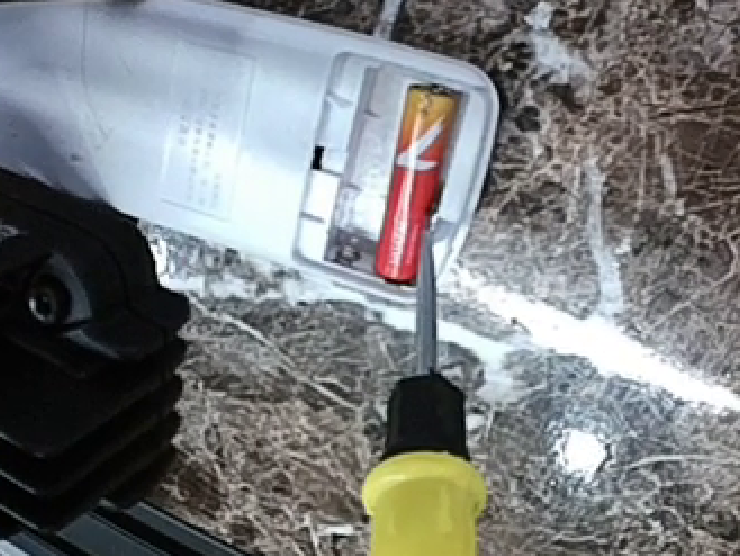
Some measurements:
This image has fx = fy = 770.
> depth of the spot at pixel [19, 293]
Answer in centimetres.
Approx. 6.9 centimetres
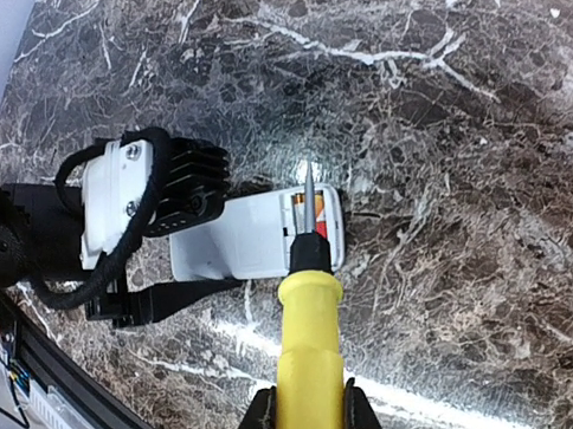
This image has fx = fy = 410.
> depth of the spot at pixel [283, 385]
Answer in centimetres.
Approx. 8.9 centimetres
